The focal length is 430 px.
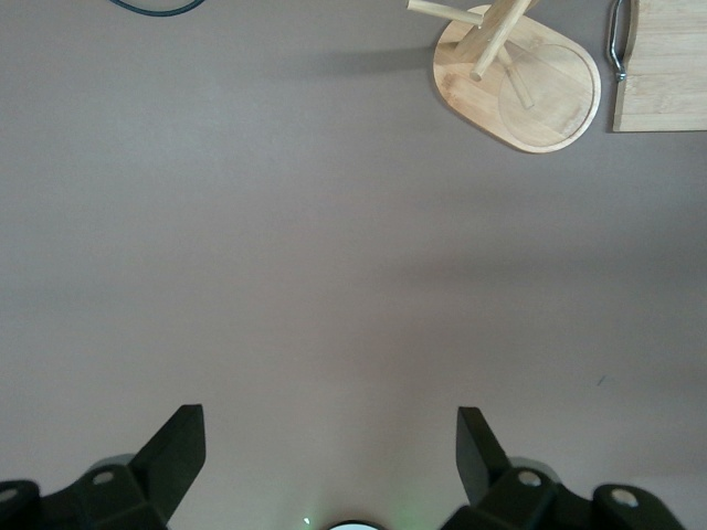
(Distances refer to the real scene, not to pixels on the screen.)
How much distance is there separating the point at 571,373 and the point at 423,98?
0.453m

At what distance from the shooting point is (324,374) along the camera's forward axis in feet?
2.100

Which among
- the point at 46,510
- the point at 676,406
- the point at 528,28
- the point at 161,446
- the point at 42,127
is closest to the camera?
the point at 46,510

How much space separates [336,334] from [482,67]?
42.1cm

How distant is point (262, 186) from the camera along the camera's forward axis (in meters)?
0.570

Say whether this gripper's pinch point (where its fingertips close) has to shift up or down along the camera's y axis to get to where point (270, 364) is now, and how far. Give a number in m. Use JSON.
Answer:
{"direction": "down", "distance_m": 0.079}

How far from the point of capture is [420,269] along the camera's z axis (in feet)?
1.965

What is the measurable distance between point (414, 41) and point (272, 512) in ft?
2.429

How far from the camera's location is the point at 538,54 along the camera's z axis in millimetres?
519

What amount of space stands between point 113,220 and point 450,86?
1.573 ft

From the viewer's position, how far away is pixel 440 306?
2.009ft

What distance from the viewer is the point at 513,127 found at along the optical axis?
1.775 feet

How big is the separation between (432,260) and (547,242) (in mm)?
160

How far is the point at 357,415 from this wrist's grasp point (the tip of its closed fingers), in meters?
0.520

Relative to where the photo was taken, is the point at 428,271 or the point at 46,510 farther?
the point at 428,271

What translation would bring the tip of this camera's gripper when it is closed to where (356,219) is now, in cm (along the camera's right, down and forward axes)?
(0.9, -13.1, 41.7)

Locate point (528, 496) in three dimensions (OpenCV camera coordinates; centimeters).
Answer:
(4.0, 5.2, 9.8)

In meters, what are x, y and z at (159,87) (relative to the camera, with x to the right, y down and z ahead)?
(-0.251, -0.231, 0.540)

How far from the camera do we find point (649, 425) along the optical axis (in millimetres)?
661

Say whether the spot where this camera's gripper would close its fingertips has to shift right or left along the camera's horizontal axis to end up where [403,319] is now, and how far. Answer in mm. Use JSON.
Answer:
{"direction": "right", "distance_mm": 78}

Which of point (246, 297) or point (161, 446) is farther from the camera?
point (246, 297)

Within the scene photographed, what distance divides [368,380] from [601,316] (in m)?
0.352

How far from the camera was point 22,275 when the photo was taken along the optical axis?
1.974ft

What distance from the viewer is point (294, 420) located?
660mm

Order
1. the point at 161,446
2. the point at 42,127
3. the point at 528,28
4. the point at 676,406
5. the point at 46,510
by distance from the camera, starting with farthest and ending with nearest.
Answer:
1. the point at 676,406
2. the point at 42,127
3. the point at 528,28
4. the point at 161,446
5. the point at 46,510

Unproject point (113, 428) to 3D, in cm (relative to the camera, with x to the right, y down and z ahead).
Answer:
(-38.2, 25.0, 66.6)

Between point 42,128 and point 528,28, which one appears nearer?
point 528,28
